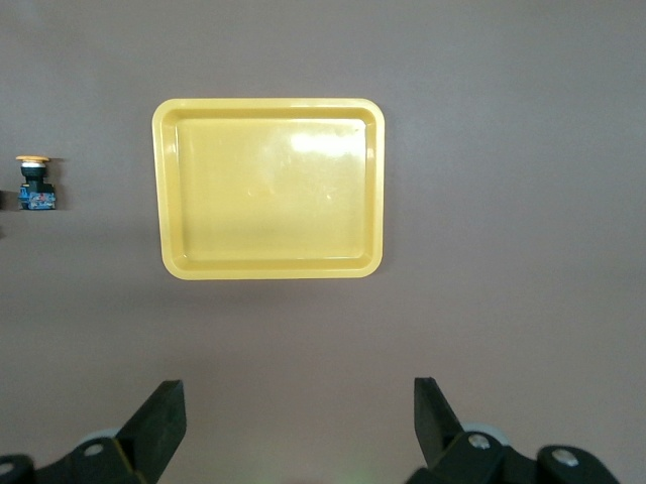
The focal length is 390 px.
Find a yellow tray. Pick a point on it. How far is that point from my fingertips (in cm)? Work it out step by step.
Where the fingertips would meet: pixel (299, 385), depth ≈ 16.4 cm
Yellow tray: pixel (270, 184), depth ≈ 59.7 cm
Ahead = object depth − fingertip depth = 59.7 − 16.4 = 43.3 cm
Right of the fingertips ≈ -7.4 cm
Down from the fingertips ≈ -15.1 cm
Straight-line distance = √(ahead² + right² + down²) = √(43.3² + (-7.4)² + (-15.1)²) = 46.5 cm
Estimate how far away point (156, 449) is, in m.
0.125
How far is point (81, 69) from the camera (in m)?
0.562
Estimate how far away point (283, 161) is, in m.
0.592
